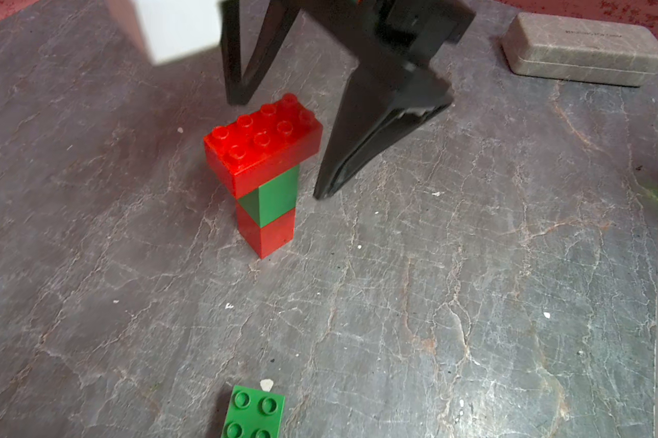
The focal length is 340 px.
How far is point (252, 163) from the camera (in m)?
0.187
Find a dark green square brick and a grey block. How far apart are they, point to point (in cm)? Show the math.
Dark green square brick: pixel (273, 192), depth ≈ 21.9 cm
Grey block: pixel (581, 50), depth ≈ 38.2 cm
Gap in the image plane ≈ 38.1 cm
Depth gap = 38.2 - 21.9 = 16.3 cm
Distance = √(gap in the image plane² + depth gap²) = √(38.1² + 16.3²) = 41.4 cm
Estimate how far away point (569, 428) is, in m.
0.223
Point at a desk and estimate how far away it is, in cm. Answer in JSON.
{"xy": [19, 283], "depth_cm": 24.7}
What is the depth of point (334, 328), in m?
0.246
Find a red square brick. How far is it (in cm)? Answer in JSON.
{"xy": [267, 233], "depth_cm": 24.9}
